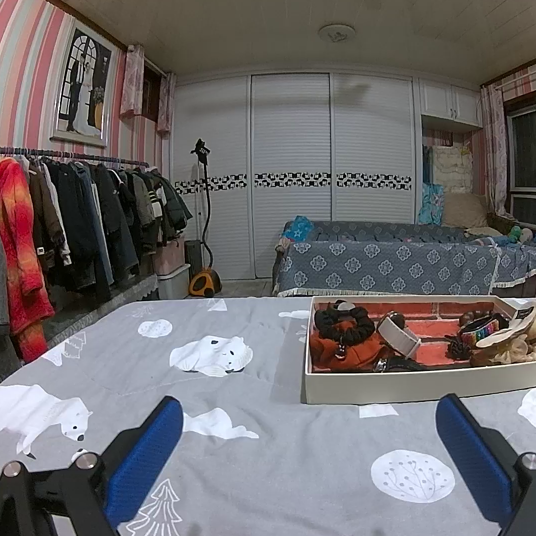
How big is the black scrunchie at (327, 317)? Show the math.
Physical size: about 6.6 cm
Opposite edges: (316, 327), (374, 326)
Size in the image = sqrt((374 - 316)^2 + (327 - 326)^2) = 58 px
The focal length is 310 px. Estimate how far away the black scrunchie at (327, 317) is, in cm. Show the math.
Distance = focal length * physical size / size in the image = 310 * 6.6 / 58 = 35.3 cm
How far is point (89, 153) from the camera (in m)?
1.730
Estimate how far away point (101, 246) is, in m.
1.413
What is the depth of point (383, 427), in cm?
24.4
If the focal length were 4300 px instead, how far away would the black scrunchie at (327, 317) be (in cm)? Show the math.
Distance = focal length * physical size / size in the image = 4300 * 6.6 / 58 = 489.3 cm
